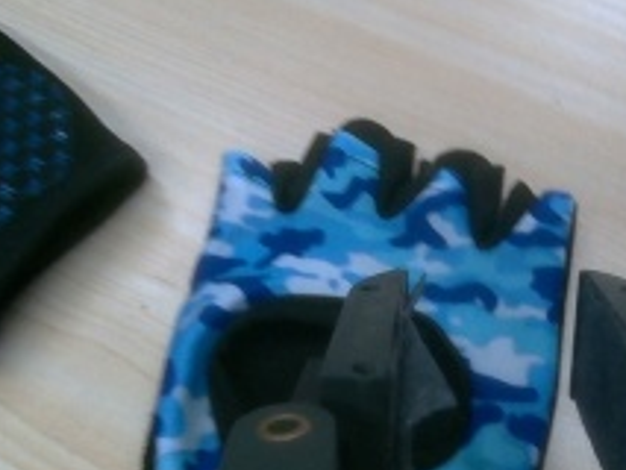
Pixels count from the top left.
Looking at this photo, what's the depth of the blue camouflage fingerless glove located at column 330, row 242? 15.9 centimetres
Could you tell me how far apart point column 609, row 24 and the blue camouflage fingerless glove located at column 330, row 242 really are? 11.6 centimetres
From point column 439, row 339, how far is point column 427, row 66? 9.0 centimetres
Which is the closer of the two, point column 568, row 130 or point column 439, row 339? point column 439, row 339
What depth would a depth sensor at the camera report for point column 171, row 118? 19.5 centimetres
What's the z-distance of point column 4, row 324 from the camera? 17.2 centimetres
